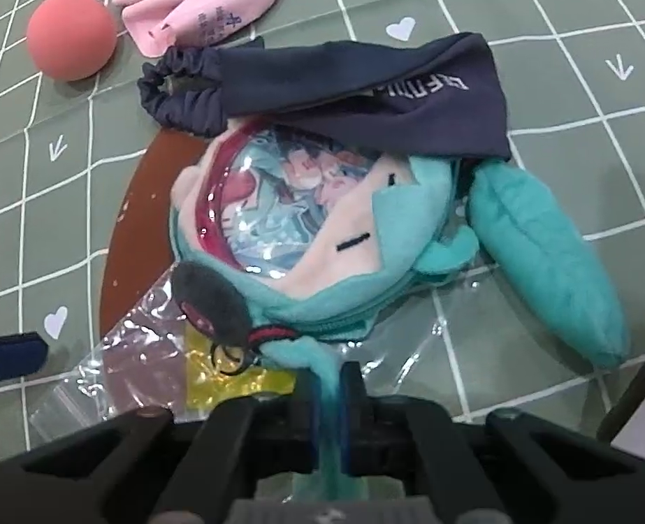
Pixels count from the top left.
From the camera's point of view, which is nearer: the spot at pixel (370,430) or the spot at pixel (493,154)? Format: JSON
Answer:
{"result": "spot at pixel (370,430)"}
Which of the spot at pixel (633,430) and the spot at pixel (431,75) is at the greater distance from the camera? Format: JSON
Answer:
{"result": "spot at pixel (431,75)"}
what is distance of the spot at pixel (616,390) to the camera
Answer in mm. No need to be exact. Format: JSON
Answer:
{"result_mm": 159}
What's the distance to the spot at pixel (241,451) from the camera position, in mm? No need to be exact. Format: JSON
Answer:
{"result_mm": 76}
